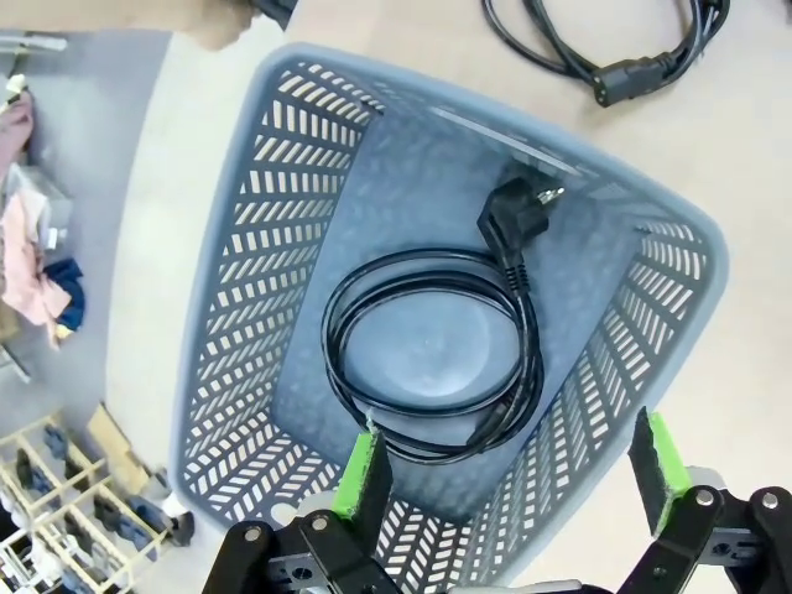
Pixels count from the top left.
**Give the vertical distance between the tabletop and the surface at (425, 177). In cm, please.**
0.0 cm.

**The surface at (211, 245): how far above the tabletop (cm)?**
12.2 cm.

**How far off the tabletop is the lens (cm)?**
30.0 cm.

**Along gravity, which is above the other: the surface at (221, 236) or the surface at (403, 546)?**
The surface at (221, 236).

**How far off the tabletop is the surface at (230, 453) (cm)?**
6.3 cm.

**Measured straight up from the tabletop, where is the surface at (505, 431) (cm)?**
2.0 cm.

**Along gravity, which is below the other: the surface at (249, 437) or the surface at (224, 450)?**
The surface at (249, 437).

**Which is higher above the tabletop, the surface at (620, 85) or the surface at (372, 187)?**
The surface at (620, 85).

